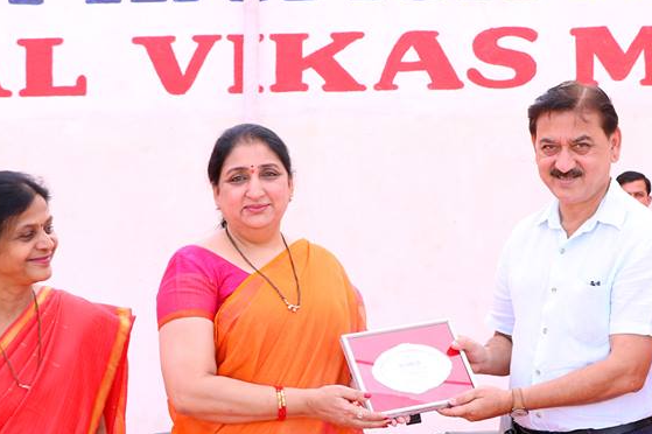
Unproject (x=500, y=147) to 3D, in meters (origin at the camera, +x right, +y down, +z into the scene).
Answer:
(0.85, -0.34, 4.89)

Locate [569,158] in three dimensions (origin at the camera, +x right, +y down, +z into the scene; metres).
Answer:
(0.55, -0.13, 2.26)

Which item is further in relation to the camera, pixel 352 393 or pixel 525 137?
pixel 525 137

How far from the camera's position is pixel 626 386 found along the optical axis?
2.14 meters

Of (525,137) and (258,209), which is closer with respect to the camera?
(258,209)

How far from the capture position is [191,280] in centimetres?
230

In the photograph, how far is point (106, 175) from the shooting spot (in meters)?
4.99

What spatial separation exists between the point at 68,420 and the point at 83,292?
277cm

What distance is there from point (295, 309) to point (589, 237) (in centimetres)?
70

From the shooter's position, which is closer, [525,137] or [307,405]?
[307,405]

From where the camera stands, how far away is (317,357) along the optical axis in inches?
91.1

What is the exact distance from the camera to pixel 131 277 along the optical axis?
4974 mm

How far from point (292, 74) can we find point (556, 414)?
303 cm

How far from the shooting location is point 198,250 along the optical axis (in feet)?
7.75

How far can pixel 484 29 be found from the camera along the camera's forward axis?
16.0 ft

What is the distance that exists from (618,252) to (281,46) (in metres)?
3.00

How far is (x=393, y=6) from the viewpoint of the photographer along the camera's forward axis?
489 cm

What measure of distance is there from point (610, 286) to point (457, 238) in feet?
8.89

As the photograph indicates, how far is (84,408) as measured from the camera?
91.7 inches

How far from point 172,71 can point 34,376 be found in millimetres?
2908

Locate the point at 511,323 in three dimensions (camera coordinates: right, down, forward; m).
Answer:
(0.48, 0.28, 2.57)
